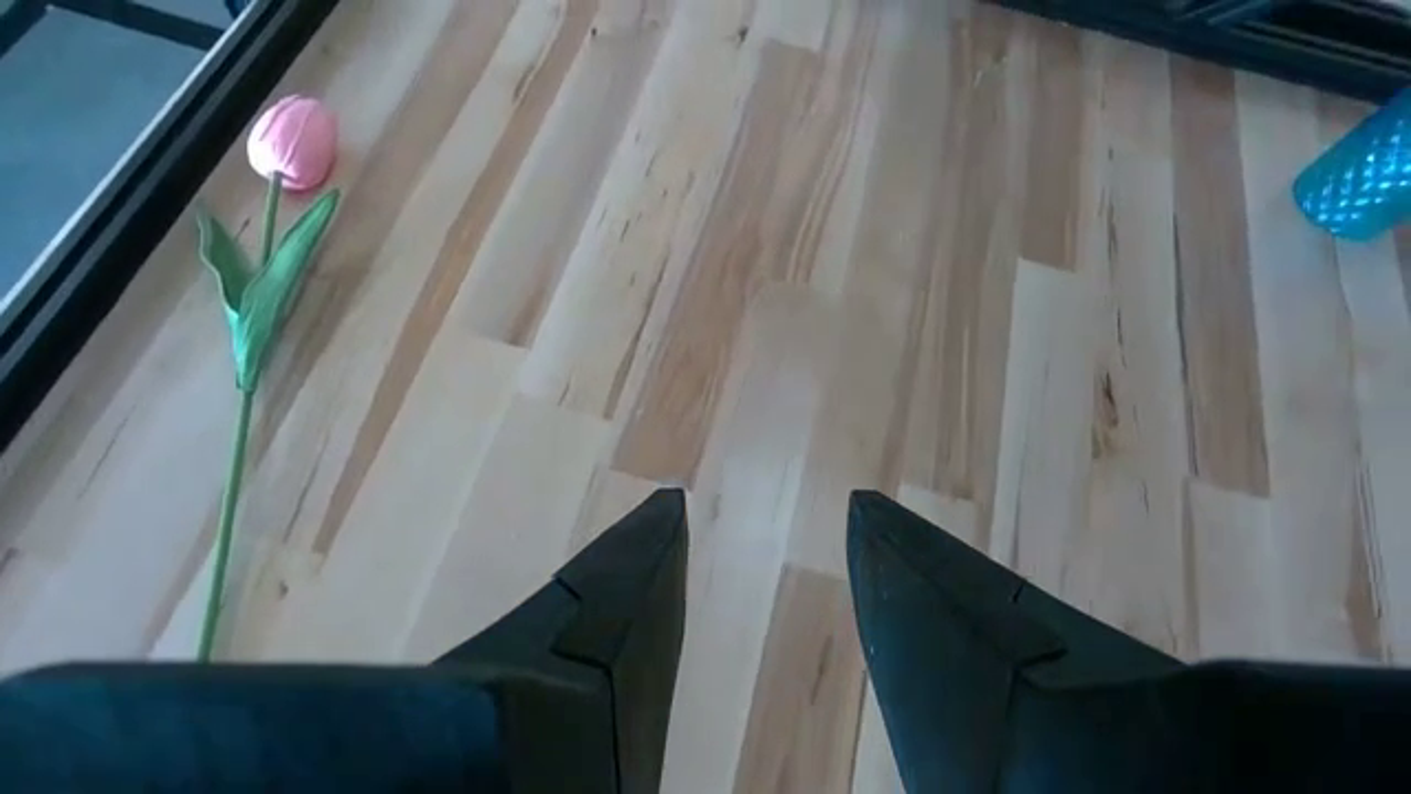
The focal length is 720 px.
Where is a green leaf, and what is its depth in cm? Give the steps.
Pixel: (272, 290)
Edges: (236, 369), (308, 209)
Size in the image = sqrt((308 - 236)^2 + (369 - 209)^2) = 175 px
Actual size ≈ 8.0 cm
Depth = focal length * actual size / size in the image = 720 * 8.0 / 175 = 32.9 cm
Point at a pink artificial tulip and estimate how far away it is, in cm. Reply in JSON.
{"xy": [292, 146], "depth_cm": 33.4}
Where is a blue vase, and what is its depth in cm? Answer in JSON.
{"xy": [1354, 184], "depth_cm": 39.3}
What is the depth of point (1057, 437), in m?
0.339
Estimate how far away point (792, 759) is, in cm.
27.1
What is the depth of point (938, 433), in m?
0.334
